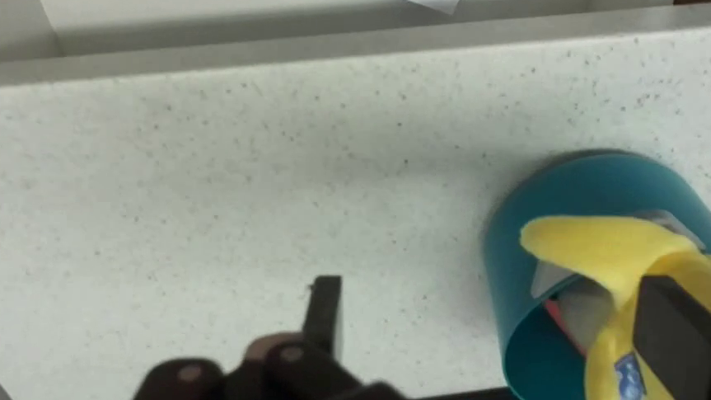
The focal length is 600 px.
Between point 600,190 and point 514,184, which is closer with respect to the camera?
point 600,190

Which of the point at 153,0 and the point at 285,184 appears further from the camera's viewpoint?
the point at 153,0

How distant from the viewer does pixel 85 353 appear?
389 mm

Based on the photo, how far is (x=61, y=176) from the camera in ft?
1.001

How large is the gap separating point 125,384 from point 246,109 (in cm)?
23.6

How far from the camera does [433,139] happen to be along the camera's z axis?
0.286 metres

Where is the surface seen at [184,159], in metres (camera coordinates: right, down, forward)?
(-0.083, -0.019, 0.297)

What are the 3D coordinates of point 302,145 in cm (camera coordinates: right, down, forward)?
(-2.5, -2.6, 29.0)

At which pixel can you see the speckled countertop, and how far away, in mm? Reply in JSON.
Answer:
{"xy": [212, 198], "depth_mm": 310}

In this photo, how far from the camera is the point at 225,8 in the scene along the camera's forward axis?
41.6cm

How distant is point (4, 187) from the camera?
1.018 feet

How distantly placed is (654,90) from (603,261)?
0.108 m

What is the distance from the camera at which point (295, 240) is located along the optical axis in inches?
12.87

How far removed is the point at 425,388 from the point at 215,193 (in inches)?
8.04

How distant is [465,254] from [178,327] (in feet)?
0.595

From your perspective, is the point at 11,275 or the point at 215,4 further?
the point at 215,4

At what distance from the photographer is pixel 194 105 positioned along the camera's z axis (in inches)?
10.98

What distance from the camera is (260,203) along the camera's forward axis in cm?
31.2
